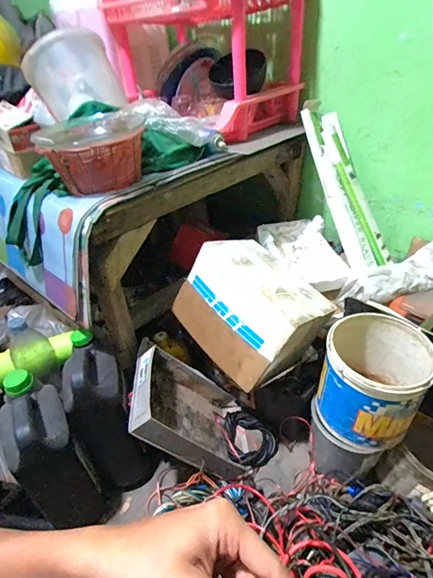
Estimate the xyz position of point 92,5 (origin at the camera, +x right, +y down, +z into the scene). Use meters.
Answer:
(-0.342, -0.780, 0.966)

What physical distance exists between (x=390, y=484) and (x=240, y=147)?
0.804 m

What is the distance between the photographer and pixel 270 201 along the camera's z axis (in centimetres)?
113.6

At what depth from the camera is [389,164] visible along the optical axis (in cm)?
92.9

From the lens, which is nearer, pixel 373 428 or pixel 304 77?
pixel 373 428

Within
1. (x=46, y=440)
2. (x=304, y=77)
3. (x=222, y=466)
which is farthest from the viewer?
(x=304, y=77)

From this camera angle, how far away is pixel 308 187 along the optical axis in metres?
1.119

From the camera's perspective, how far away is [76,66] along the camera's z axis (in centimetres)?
86.3

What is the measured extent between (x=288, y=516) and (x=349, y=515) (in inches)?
5.01

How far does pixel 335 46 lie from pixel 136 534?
1.037 metres

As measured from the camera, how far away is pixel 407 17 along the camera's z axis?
763 millimetres

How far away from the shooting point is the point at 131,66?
1.009m

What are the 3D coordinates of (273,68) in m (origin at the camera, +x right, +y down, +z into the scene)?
(0.168, -0.642, 1.024)

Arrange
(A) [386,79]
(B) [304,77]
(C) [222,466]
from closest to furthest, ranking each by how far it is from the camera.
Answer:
1. (C) [222,466]
2. (A) [386,79]
3. (B) [304,77]

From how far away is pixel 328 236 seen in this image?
1.105 metres

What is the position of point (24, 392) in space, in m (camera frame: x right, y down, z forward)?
(-0.368, 0.198, 0.675)

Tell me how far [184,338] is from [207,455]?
0.289 m

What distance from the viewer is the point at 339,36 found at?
2.757ft

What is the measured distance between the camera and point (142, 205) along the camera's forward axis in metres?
0.687

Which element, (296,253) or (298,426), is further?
(296,253)

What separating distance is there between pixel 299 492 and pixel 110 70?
110.3 cm

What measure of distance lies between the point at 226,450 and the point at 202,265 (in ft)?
1.457

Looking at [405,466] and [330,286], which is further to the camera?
[330,286]
